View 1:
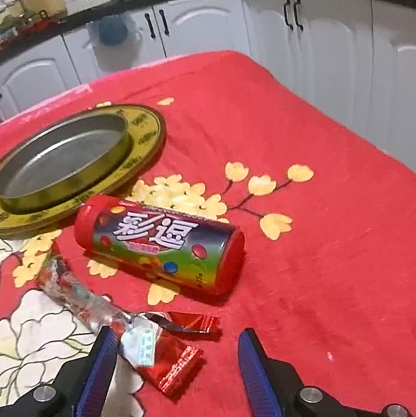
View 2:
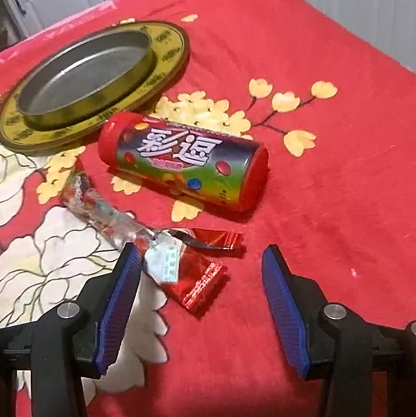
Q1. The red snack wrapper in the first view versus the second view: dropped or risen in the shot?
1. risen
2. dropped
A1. 2

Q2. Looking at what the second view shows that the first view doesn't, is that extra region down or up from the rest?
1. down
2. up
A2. 1

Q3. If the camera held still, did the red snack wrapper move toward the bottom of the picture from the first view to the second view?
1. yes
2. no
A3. 2

